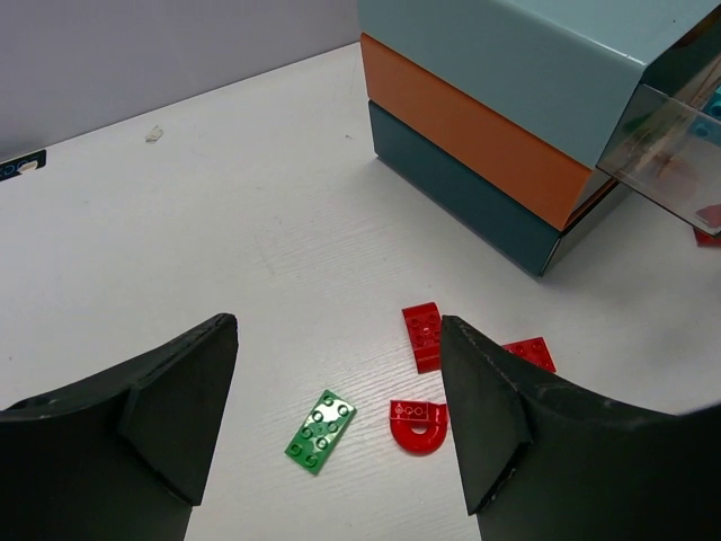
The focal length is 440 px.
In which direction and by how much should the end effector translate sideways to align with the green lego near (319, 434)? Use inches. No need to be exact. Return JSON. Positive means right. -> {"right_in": -1}
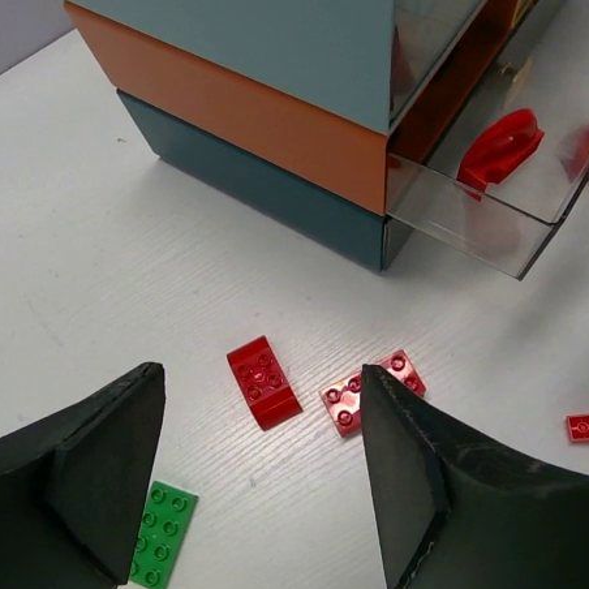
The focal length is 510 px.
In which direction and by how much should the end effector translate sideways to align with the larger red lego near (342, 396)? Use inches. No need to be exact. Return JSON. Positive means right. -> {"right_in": 2}
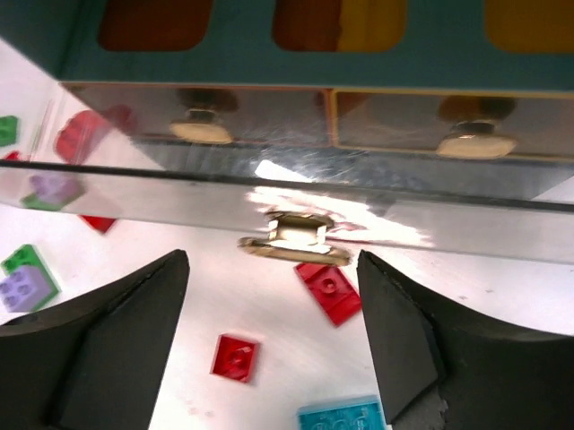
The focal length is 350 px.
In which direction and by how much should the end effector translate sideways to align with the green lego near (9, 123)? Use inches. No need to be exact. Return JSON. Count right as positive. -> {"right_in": -12}
